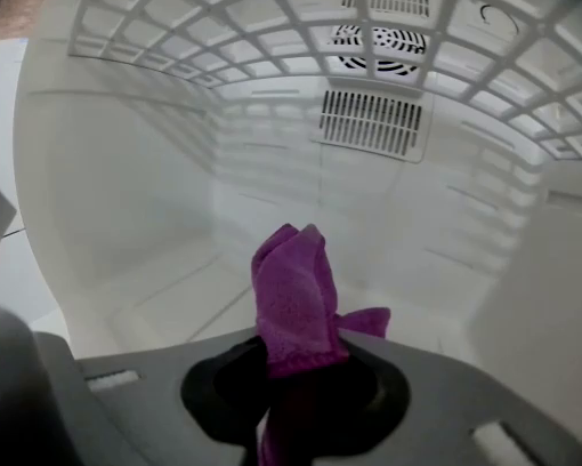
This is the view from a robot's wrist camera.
The purple cloth located at [297, 290] sits 90mm from the camera.
Checking point [200, 225] against point [326, 147], the farther from the camera turns out to be point [200, 225].
Between point [360, 267] and point [207, 238], the lens is nearest to point [360, 267].
From the look of it, point [405, 119] is 117mm from the camera.
The distance between the camera and point [318, 192] comes out to 168mm.
The real-world distance between point [318, 192] and the purple cloth located at [297, 290] is approximately 109mm.
